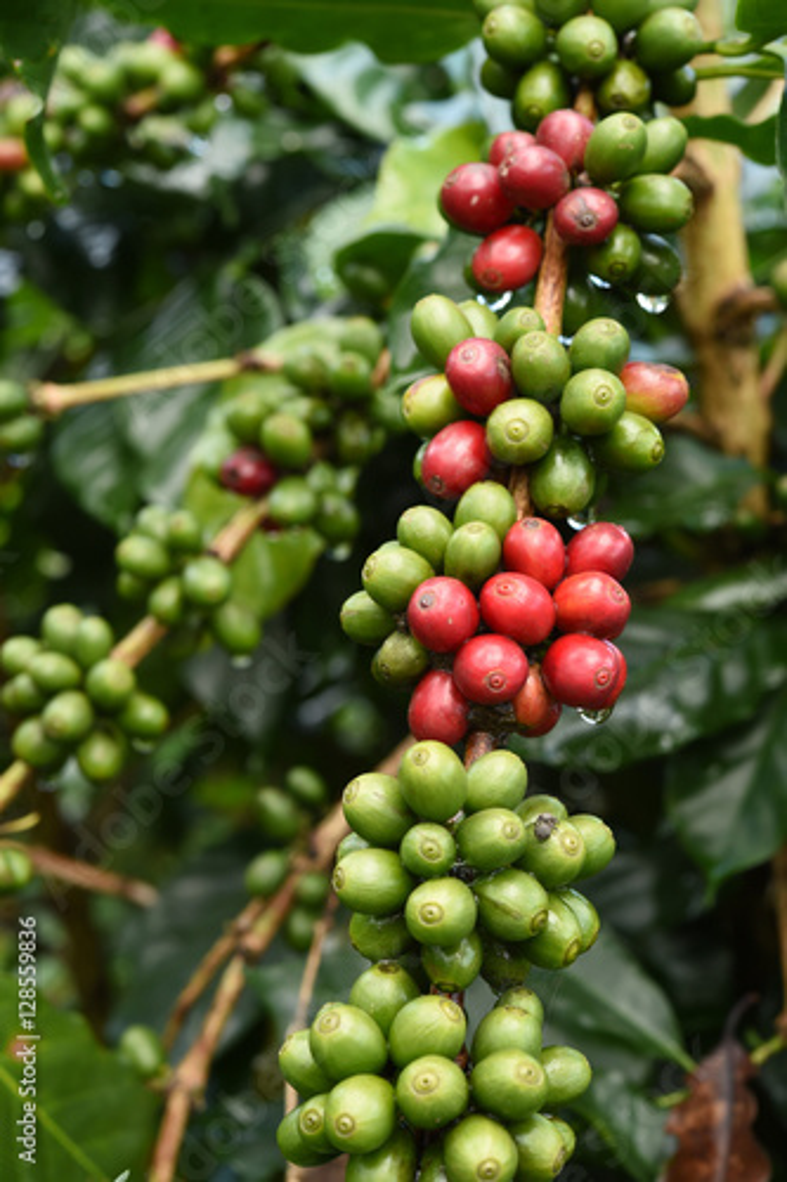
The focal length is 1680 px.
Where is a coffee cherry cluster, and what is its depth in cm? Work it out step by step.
Pixel: (535, 405)
Opposite edges: (410, 388), (677, 412)
Size in pixels = √((677 − 410)² + (412 − 388)²) = 268 px
True size ≈ 5.3 cm
Depth = focal length × true size ÷ size in pixels = 1680 × 5.3 ÷ 268 = 33.2 cm
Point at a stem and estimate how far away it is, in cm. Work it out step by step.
Pixel: (147, 381)
Opposite edges: (31, 403), (280, 358)
Size in pixels = √((280 − 31)² + (403 − 358)²) = 253 px
True size ≈ 7.4 cm
Depth = focal length × true size ÷ size in pixels = 1680 × 7.4 ÷ 253 = 49.1 cm
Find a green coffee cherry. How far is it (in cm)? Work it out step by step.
Pixel: (376, 809)
Opposite edges: (358, 776), (398, 845)
Size in pixels = √((398 − 358)² + (845 − 776)²) = 80 px
True size ≈ 1.5 cm
Depth = focal length × true size ÷ size in pixels = 1680 × 1.5 ÷ 80 = 31.5 cm
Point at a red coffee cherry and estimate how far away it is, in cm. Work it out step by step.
Pixel: (443, 613)
Opposite edges: (440, 577), (445, 651)
Size in pixels = √((445 − 440)² + (651 − 577)²) = 74 px
True size ≈ 1.4 cm
Depth = focal length × true size ÷ size in pixels = 1680 × 1.4 ÷ 74 = 31.8 cm
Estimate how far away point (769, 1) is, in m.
0.38
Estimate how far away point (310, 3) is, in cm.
43.7
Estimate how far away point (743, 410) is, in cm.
52.4
